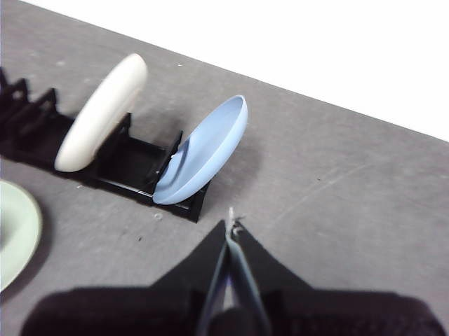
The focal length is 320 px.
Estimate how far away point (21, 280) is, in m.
0.380
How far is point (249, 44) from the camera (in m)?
0.751
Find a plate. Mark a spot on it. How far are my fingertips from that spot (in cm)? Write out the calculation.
Where the fingertips would meet: pixel (229, 227), depth ≈ 13.4 cm
Plate: pixel (186, 166), depth ≈ 51.3 cm
Forward = object depth - fingertip depth = 51.3 - 13.4 = 37.9 cm
Right of the fingertips ≈ -7.1 cm
Down from the fingertips ≈ -2.7 cm
Total distance = √(forward² + right² + down²) = √(37.9² + (-7.1)² + (-2.7)²) = 38.7 cm
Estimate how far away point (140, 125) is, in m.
0.605
